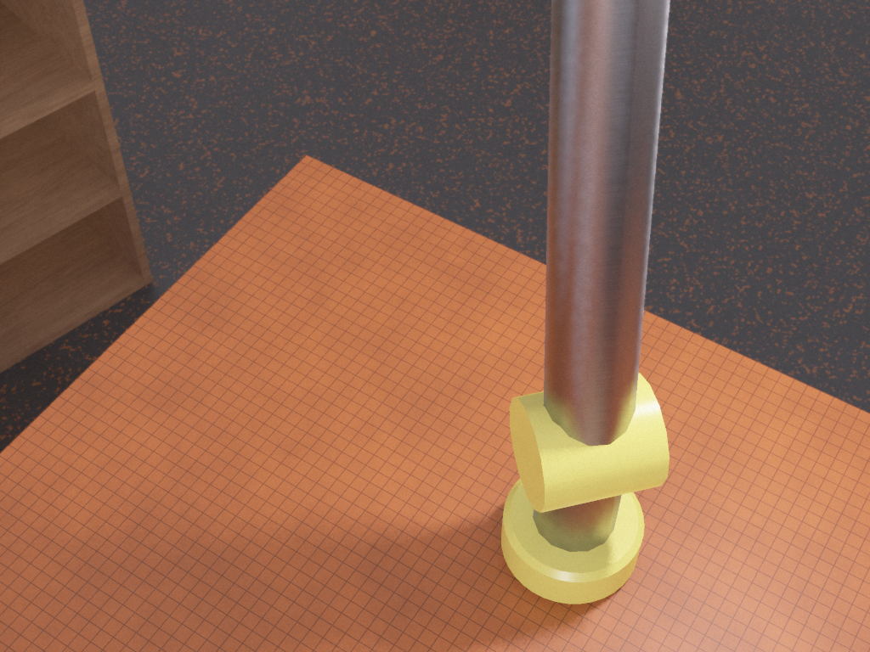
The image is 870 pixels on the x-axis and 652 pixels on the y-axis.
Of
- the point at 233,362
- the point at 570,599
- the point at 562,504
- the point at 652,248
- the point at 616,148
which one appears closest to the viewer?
the point at 616,148

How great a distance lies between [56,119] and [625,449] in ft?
4.30

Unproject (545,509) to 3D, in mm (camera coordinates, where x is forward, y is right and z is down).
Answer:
(690, 60, 100)

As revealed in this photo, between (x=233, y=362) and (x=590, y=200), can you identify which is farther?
(x=233, y=362)

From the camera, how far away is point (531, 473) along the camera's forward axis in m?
0.70

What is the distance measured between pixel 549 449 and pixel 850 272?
1.36 metres

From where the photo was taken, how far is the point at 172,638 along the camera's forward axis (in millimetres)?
752

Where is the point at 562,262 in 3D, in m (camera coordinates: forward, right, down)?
(0.604, 0.061, -0.030)

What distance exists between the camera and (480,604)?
2.517 feet

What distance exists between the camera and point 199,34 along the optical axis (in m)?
2.25

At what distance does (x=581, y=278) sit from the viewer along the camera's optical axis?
1.978ft

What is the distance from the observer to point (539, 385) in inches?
34.35

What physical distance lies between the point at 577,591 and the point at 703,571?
0.09 meters

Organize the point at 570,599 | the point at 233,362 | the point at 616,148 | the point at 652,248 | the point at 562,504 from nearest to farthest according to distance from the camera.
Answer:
1. the point at 616,148
2. the point at 562,504
3. the point at 570,599
4. the point at 233,362
5. the point at 652,248

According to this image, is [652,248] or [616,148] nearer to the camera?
[616,148]

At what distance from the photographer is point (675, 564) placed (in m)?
0.79

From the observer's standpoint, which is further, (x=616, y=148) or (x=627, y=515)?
(x=627, y=515)

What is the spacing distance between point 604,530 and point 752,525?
0.12m

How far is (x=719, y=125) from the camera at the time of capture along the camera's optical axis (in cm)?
210.9

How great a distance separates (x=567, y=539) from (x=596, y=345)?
16.2 cm

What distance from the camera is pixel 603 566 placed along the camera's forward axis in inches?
29.32

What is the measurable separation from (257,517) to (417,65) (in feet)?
4.96

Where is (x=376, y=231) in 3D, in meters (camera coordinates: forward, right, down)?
(0.965, -0.044, -0.072)
